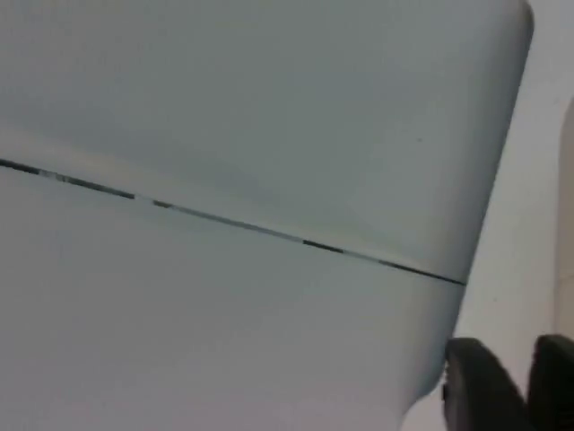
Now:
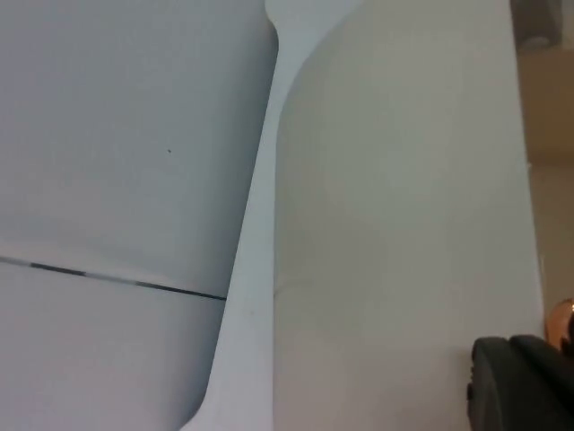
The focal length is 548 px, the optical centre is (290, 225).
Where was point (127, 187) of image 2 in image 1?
[382, 176]
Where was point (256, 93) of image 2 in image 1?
[505, 78]
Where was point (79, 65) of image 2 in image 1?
[347, 69]
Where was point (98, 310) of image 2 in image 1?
[356, 286]
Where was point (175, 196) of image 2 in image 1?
[422, 184]
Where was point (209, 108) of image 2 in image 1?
[456, 97]
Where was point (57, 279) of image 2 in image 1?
[326, 258]
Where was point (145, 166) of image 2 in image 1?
[397, 157]
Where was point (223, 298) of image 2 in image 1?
[462, 283]
